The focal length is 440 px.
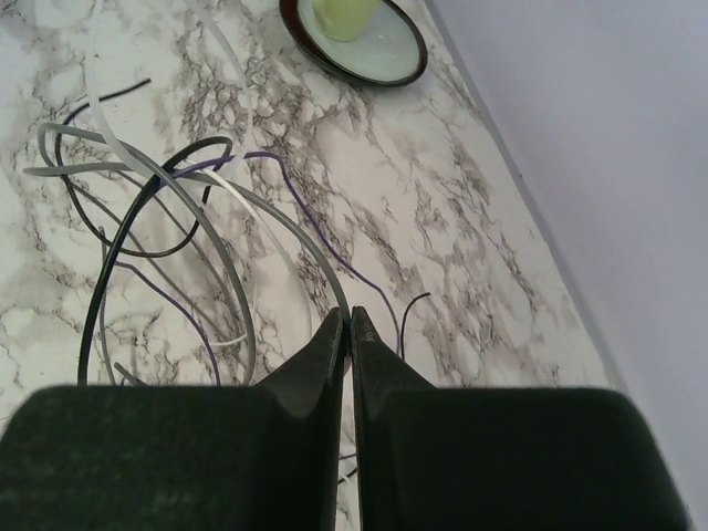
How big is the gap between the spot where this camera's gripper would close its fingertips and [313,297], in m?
0.244

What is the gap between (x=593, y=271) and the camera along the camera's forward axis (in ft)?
1.777

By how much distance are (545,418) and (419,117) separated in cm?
57.4

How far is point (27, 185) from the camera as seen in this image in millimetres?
338

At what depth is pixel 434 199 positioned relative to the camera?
0.505 metres

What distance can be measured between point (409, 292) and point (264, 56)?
0.323 m

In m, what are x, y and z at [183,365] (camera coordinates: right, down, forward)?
(-0.129, 0.073, 0.323)

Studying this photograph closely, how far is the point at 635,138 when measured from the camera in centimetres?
48.6

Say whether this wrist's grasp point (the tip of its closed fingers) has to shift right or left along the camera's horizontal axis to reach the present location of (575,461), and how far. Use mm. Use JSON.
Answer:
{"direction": "right", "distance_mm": 21}

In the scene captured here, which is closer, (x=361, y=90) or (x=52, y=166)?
(x=52, y=166)

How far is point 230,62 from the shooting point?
480mm

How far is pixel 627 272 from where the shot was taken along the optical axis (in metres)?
0.507

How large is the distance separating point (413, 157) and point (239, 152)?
0.208 metres

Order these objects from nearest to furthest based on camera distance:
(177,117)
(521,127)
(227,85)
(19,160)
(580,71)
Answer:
1. (19,160)
2. (177,117)
3. (227,85)
4. (580,71)
5. (521,127)

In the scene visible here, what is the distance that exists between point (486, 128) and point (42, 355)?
571 mm

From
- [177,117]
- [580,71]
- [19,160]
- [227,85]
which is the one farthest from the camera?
[580,71]

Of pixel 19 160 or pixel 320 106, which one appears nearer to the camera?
pixel 19 160

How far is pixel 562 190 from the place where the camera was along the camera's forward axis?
57.0cm

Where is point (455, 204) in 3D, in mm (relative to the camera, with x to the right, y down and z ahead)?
(117, -75, 515)

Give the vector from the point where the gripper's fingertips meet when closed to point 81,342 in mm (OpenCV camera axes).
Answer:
(-186, 34, 151)

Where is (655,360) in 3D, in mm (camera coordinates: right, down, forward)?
(340, 105, 488)

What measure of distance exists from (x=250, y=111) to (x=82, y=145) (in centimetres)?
16.1

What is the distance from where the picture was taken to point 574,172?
0.554 m

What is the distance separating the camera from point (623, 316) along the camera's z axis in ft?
1.687

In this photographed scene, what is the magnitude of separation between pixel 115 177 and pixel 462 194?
372 mm

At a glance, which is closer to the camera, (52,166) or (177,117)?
(52,166)

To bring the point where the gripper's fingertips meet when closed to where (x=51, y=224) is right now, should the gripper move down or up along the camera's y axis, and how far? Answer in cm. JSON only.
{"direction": "up", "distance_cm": 5.2}
